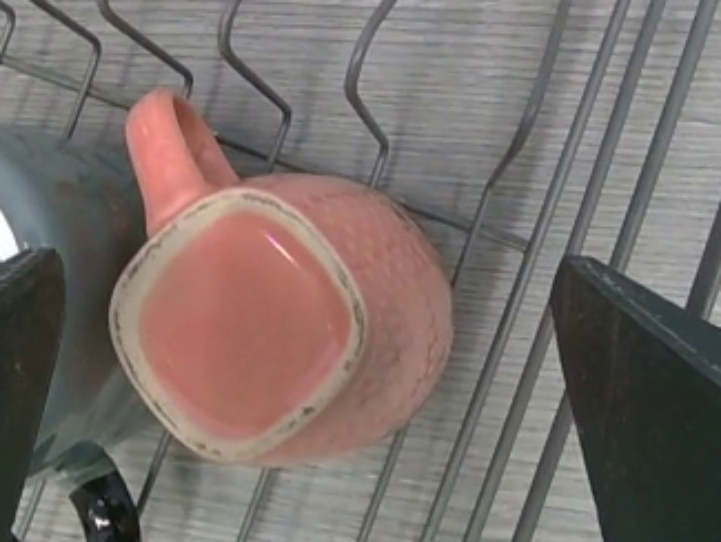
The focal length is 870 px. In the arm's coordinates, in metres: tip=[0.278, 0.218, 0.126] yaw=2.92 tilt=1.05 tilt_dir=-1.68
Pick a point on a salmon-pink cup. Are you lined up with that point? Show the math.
Salmon-pink cup: at (285, 332)
Where the gripper would land if it went straight down: (304, 279)
Error right in the image: about -0.003 m
Error up in the image: about -0.009 m
Image right, in the arm's axes = (cos(yaw), sin(yaw)) = (cos(2.92), sin(2.92)) = (-0.976, 0.220)
Image up, in the arm's axes = (-sin(yaw), cos(yaw)) = (-0.220, -0.976)
Move = error right * image right + error up * image up = -0.003 * (-0.976, 0.220) + (-0.009) * (-0.220, -0.976) = (0.005, 0.008) m
New position = tip + move = (0.278, 0.218) + (0.005, 0.008) = (0.283, 0.226) m
Length of the move = sqrt(0.005^2 + 0.008^2) = 0.009 m
Lined up (within 0.02 m)? 0.009 < 0.02, so yes
